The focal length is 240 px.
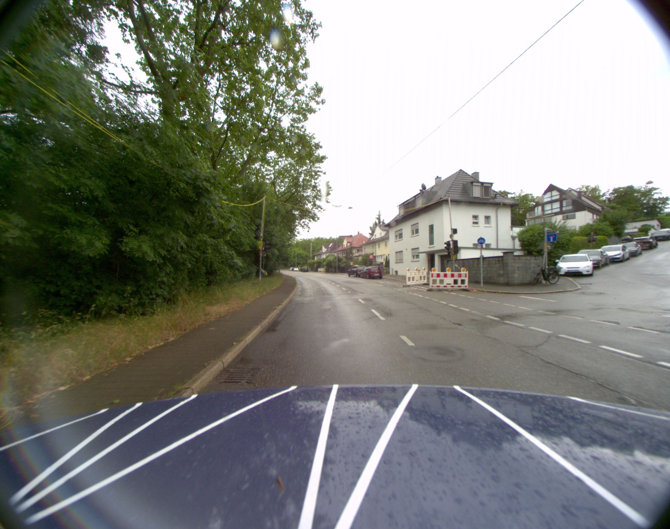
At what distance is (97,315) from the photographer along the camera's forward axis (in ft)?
16.4

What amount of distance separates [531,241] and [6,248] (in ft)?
87.4

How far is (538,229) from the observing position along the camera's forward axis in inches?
780

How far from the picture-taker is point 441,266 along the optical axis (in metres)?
22.6

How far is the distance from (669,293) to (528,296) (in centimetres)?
533

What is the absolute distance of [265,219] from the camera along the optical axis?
1583cm

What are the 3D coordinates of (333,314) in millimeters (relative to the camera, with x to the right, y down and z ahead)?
(-91, 1680, 8294)

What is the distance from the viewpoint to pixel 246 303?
9.67 m

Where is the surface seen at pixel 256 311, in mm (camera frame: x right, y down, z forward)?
(-2829, 1568, 8360)

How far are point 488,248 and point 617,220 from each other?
26.3 metres

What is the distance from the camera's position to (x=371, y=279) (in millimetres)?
27036

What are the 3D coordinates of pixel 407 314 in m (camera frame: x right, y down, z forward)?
(2.40, 1.61, 7.96)

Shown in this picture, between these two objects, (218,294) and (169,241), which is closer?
(169,241)

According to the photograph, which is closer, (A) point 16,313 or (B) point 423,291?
(A) point 16,313

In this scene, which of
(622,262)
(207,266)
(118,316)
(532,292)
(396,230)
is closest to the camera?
(118,316)

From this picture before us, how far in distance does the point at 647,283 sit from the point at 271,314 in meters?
19.6

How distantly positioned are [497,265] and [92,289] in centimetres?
1740

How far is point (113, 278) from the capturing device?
5.99m

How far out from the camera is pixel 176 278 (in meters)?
7.76

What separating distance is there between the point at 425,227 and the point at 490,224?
6.29 metres

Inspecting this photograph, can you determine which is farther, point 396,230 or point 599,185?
point 599,185

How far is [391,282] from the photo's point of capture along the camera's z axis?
22.6 m

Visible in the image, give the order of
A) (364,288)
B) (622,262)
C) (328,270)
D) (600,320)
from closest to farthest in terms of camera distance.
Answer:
(600,320), (364,288), (622,262), (328,270)
